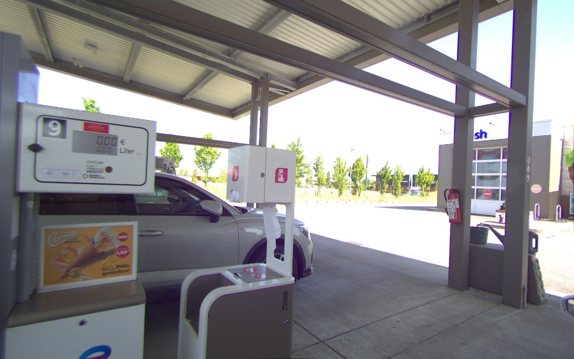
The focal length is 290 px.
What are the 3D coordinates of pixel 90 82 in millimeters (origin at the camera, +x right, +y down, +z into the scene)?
(-913, -437, 1352)

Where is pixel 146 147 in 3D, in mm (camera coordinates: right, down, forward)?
(-683, -160, 1411)

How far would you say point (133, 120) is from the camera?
1.27 metres

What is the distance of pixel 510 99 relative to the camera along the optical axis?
355cm

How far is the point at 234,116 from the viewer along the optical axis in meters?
14.9

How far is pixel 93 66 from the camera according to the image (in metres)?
1.35

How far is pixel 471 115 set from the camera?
4281 mm

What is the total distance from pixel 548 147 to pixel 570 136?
1.63 metres

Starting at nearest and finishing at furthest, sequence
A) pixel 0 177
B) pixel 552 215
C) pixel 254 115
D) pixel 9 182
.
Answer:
pixel 9 182, pixel 0 177, pixel 254 115, pixel 552 215

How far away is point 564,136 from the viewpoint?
46.7ft

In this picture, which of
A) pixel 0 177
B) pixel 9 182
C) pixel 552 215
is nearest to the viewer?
pixel 9 182

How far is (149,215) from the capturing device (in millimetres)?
2838

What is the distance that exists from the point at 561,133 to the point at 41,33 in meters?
19.5

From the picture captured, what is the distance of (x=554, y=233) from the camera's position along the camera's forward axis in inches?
366

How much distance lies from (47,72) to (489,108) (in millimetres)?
4686

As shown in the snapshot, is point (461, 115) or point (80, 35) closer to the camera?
point (80, 35)

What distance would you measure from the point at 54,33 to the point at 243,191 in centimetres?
112

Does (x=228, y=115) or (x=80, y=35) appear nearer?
(x=80, y=35)

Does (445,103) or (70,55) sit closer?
(70,55)

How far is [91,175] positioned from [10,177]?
25 cm

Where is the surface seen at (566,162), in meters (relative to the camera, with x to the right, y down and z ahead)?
(13.35, -0.88, 14.16)

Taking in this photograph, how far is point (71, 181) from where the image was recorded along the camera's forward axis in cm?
132

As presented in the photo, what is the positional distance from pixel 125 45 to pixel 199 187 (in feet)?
6.67
